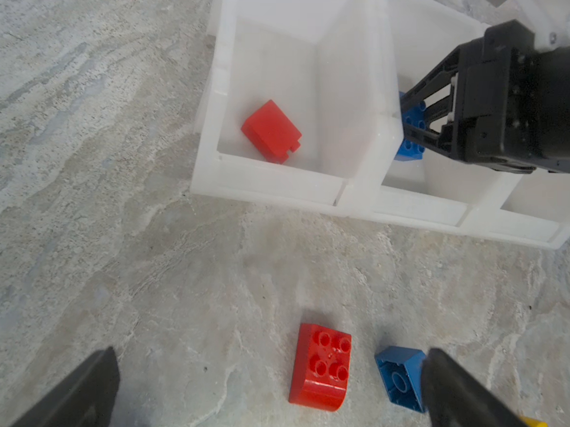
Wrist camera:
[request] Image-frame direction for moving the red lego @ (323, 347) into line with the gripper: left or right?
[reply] left
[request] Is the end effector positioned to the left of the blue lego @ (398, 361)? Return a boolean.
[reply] true
